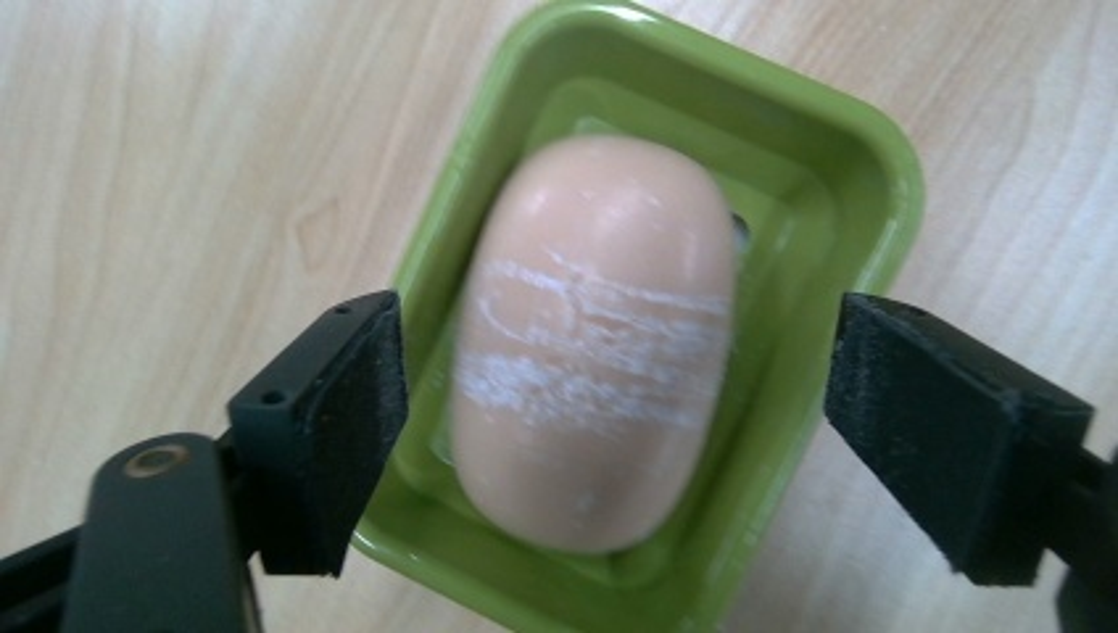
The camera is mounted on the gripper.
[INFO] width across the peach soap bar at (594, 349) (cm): 6
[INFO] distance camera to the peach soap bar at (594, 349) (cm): 11
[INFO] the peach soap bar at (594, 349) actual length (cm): 9
